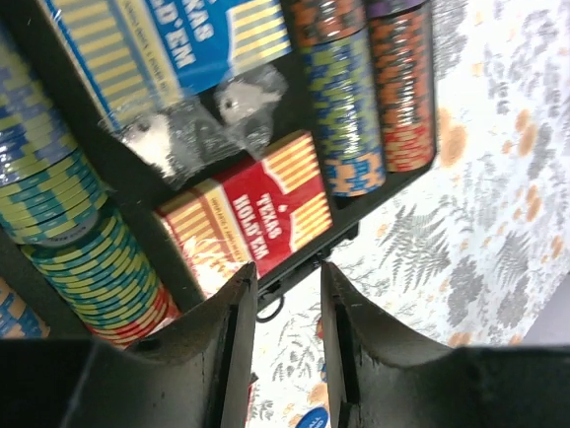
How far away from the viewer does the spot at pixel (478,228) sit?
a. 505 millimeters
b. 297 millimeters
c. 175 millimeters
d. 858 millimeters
a
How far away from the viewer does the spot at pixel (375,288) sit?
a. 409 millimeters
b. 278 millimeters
a
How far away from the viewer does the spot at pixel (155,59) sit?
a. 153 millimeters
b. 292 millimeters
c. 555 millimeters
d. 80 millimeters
a
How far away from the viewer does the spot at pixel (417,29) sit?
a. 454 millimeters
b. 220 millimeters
b
